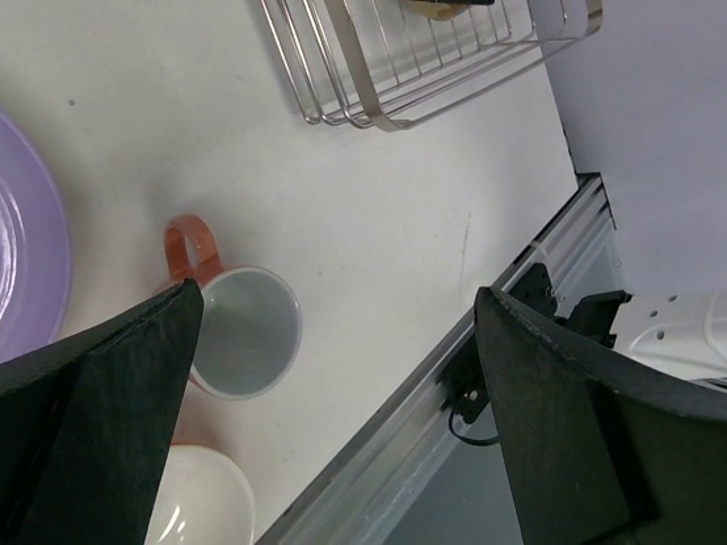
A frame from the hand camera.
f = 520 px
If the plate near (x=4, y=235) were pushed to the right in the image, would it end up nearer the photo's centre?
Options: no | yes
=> yes
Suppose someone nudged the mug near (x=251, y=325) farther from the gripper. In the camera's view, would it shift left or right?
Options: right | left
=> left
